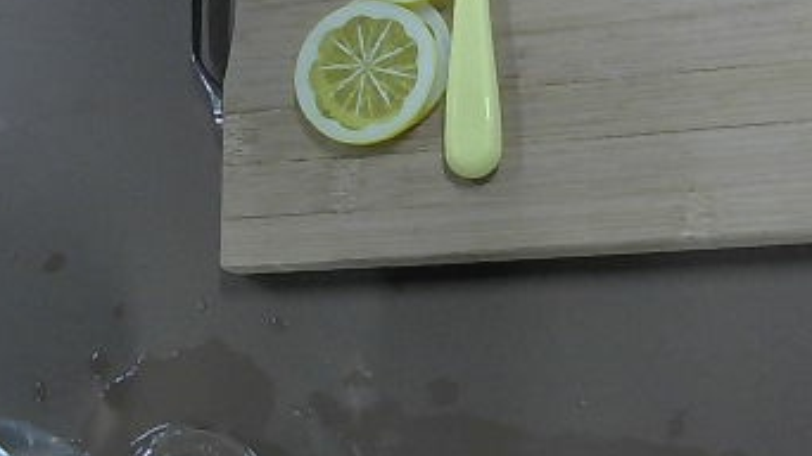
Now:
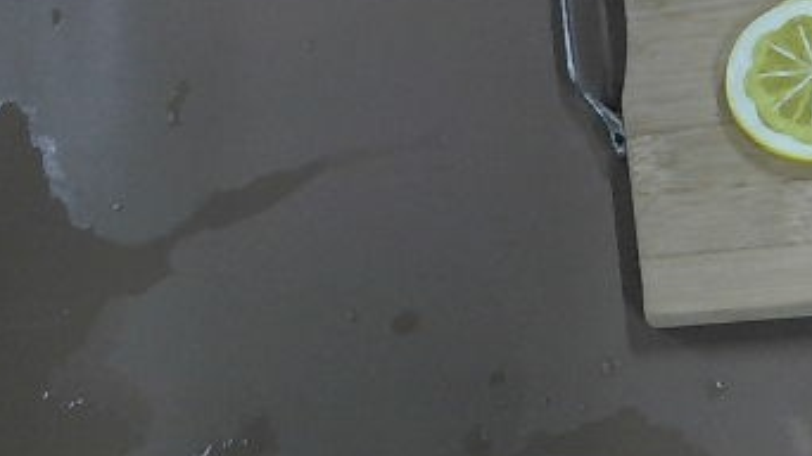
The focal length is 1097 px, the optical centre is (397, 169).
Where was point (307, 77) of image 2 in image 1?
out of view
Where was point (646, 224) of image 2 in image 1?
[229, 190]
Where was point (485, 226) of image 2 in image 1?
[121, 183]
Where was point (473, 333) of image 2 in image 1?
[103, 274]
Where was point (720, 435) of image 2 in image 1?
[278, 362]
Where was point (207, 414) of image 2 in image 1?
out of view
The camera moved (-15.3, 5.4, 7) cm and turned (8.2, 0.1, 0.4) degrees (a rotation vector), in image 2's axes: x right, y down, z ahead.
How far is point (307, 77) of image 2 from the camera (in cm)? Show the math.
Same point in image 1: out of view, so can't triangulate
Estimated depth ≈ 44.3 cm
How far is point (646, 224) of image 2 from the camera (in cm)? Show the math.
Same point in image 1: (229, 190)
Lens distortion: small
Without the rotation = (229, 190) rotated by (-8.2, -0.1, -0.4) degrees = (226, 350)
Parallax in x = 226 - 646 = -420 px
Pixels from centre = 226 - 397 = -171 px
Depth = (focal length · move right - pixels from centre · move ahead) / parallax = (1097 · (-15.3) - (-171) · 7) / (-420) = (-16784.1 - (-1197)) / (-420) = -15587.1 / (-420) = 37.1 cm
